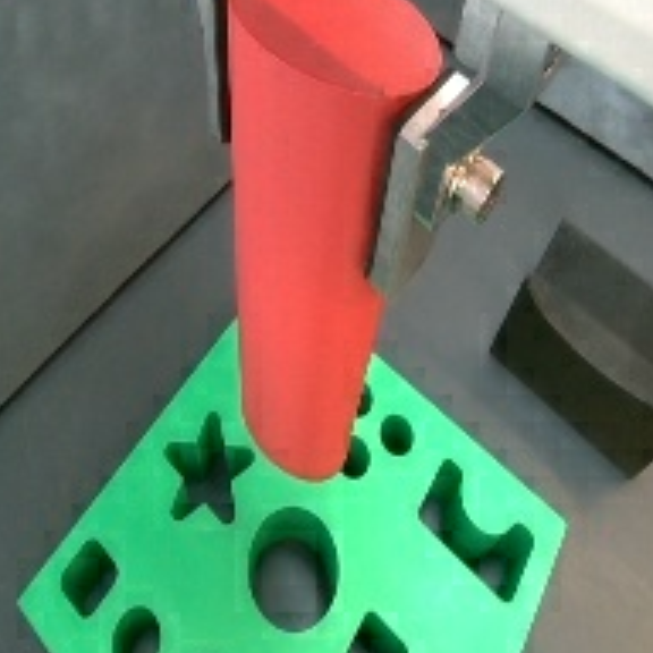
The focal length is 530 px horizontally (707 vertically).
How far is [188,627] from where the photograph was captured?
294 millimetres

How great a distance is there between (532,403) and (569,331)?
5.2cm

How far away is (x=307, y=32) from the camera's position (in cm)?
12.3

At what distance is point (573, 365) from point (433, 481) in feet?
0.409

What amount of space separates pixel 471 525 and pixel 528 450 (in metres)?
0.099

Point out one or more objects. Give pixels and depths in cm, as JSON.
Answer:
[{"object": "green block", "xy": [147, 583], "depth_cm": 30.0}]

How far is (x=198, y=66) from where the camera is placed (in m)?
0.454

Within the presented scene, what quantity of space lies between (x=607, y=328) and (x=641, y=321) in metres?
0.029

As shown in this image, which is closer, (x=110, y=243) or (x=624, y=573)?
(x=624, y=573)

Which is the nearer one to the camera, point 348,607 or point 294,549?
point 348,607

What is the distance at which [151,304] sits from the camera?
43.5 centimetres

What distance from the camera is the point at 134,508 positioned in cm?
31.7

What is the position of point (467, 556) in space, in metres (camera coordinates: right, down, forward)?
(0.091, 0.112, 0.363)

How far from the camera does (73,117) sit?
0.391 metres

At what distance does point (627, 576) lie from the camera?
382 millimetres

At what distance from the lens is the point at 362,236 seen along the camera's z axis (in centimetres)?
14.3

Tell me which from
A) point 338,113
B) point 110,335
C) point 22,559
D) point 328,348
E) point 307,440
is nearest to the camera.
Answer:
point 338,113

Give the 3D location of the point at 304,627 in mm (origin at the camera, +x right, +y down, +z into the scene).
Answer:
(-15, 142, 341)
